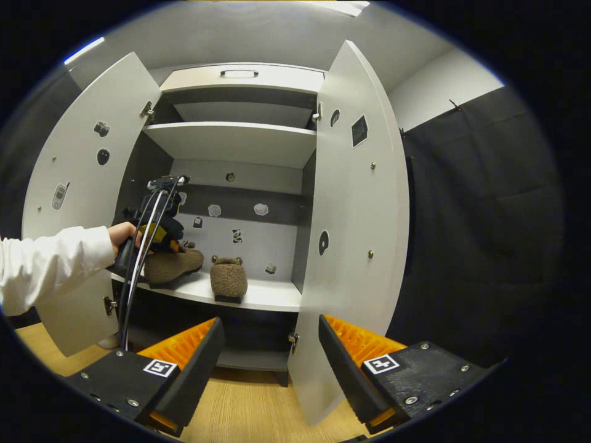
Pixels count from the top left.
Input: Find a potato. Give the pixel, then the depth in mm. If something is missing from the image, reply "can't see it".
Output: can't see it
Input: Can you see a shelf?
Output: Yes.
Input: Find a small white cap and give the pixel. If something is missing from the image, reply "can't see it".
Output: can't see it
